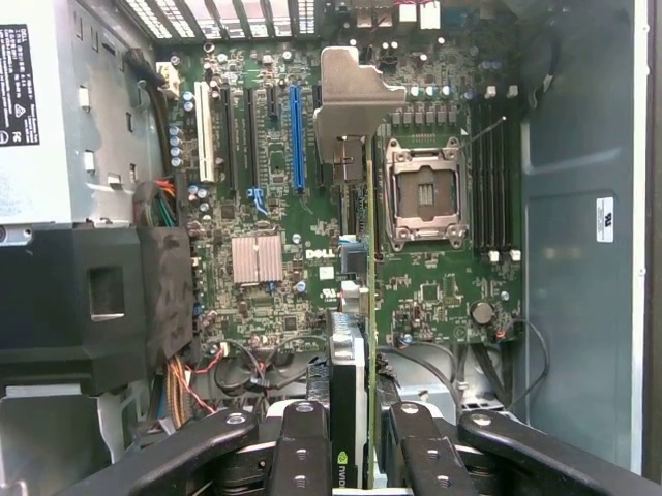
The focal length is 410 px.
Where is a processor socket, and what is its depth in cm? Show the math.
Location: (424, 178)
Endpoints: (423, 149), (427, 240)
Span in the image = sqrt((427 - 423)^2 + (240 - 149)^2) = 91 px
Real span ≈ 8.3 cm
Depth = focal length * real span / span in the image = 410 * 8.3 / 91 = 37.4 cm
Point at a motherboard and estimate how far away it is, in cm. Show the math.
Location: (274, 217)
Endpoints: (184, 200), (518, 178)
Span in the image = sqrt((518 - 184)^2 + (200 - 178)^2) = 335 px
Real span ≈ 30.6 cm
Depth = focal length * real span / span in the image = 410 * 30.6 / 335 = 37.5 cm
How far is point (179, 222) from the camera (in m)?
0.35
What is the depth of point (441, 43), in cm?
36.5
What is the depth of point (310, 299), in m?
0.38
